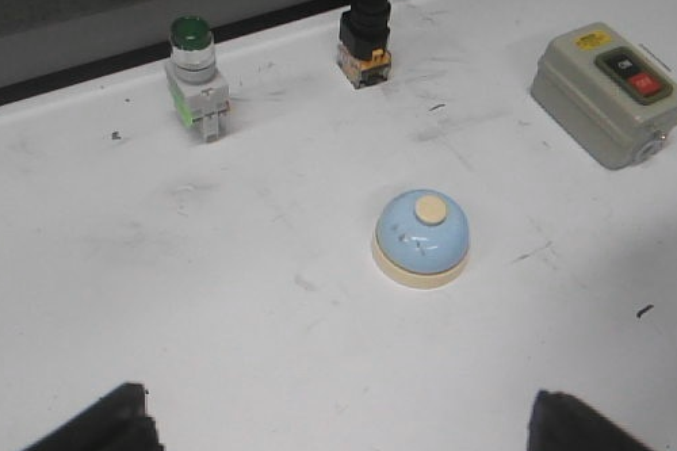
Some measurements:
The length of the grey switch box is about 10.9 cm.
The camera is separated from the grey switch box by 46.3 cm.
